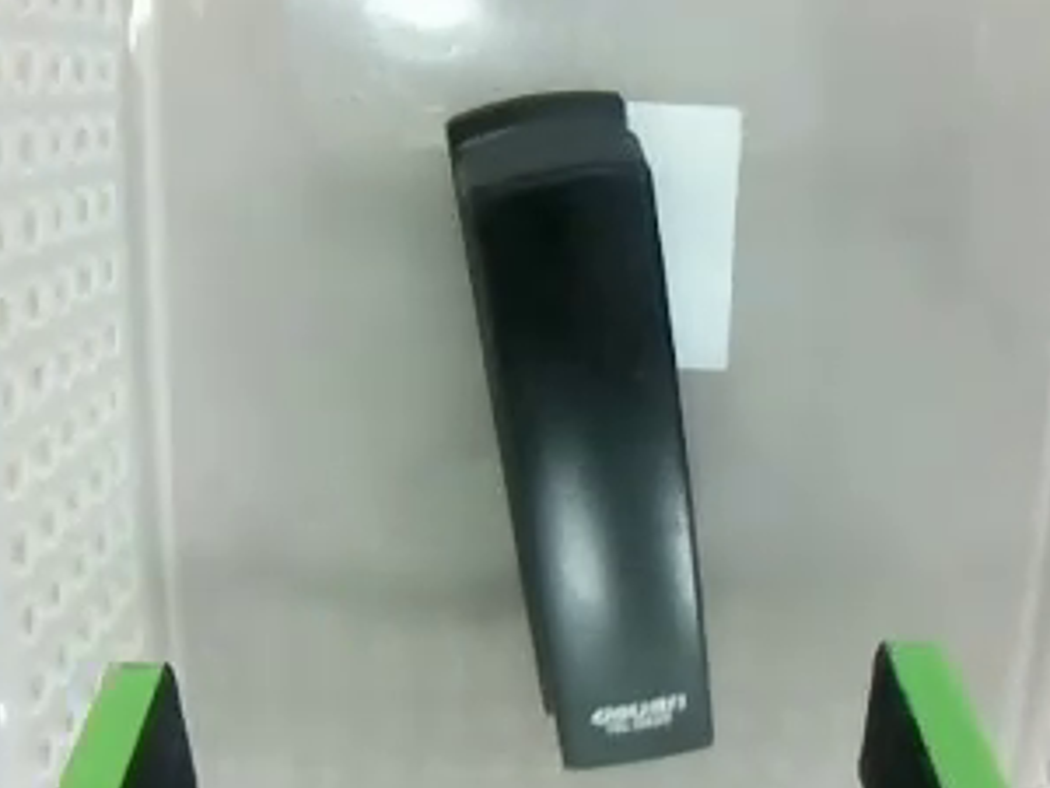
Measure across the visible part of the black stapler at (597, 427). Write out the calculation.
Physical size ≈ 2.9 cm
Edge pixels: (497, 444), (680, 413)
Size in the image = √((680 - 497)² + (444 - 413)²) = 186 px
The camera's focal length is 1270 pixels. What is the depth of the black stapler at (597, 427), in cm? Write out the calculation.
Depth = focal length × physical size / size in the image = 1270 × 2.9 / 186 = 19.8 cm
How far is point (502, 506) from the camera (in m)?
0.247
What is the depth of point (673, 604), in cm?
20.6
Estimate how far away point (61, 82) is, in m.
0.198
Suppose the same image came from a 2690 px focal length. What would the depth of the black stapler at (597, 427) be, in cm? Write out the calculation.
Depth = focal length × physical size / size in the image = 2690 × 2.9 / 186 = 41.9 cm
